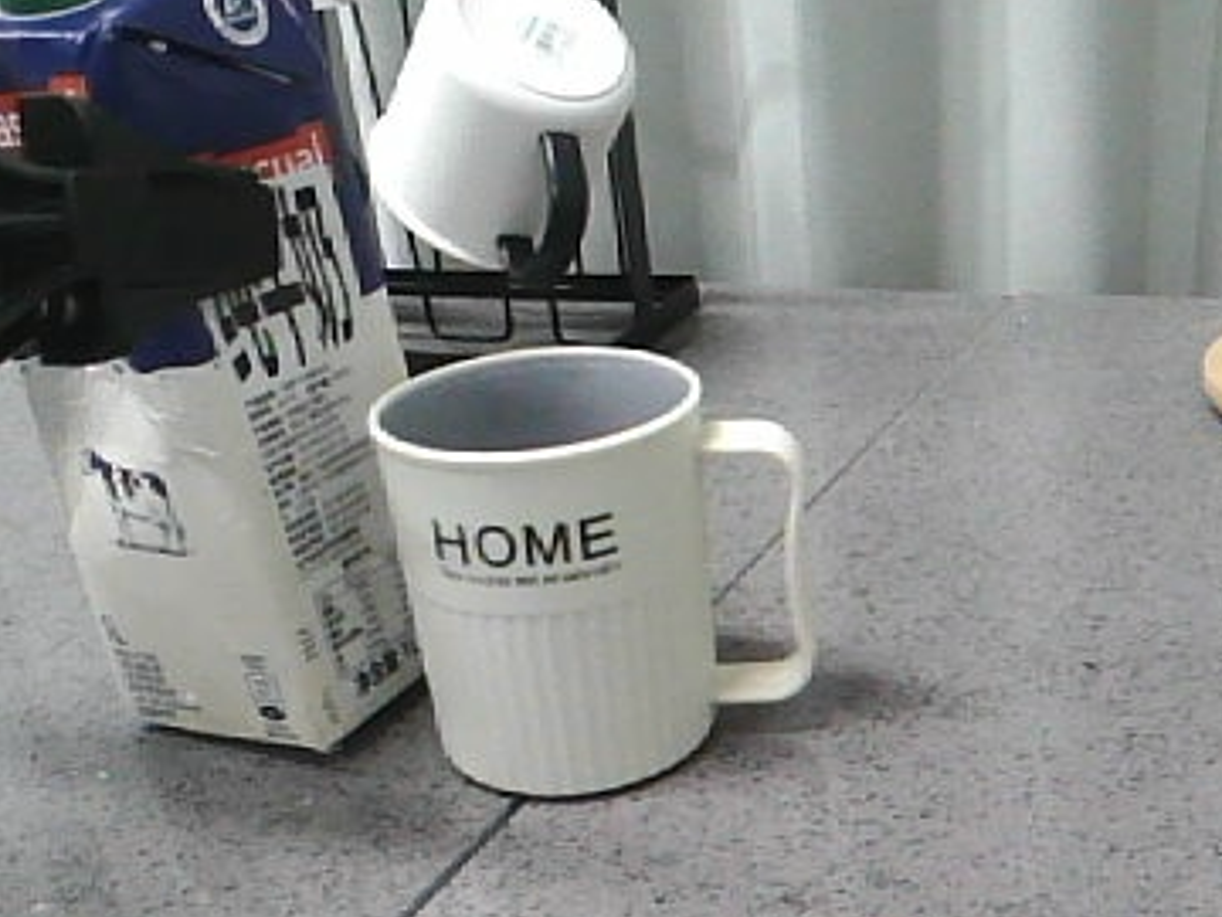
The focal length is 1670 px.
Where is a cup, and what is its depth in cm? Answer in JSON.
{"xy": [541, 466], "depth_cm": 38.4}
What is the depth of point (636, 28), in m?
0.800
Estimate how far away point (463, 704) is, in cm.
42.9
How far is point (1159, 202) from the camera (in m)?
0.778
